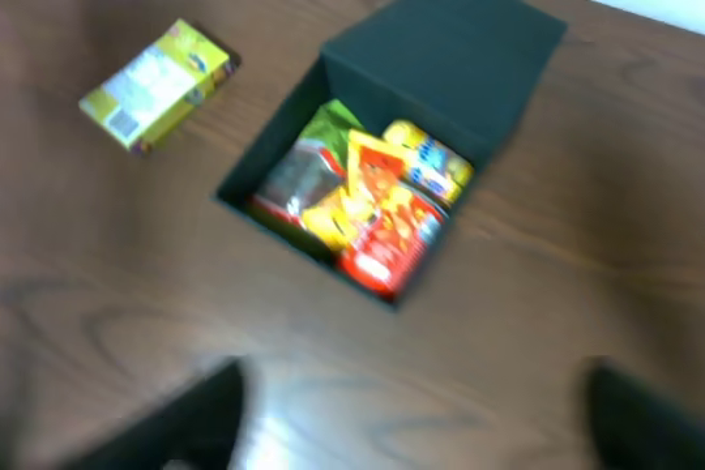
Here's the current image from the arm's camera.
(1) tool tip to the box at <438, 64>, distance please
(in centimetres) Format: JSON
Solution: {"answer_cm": 42.1}
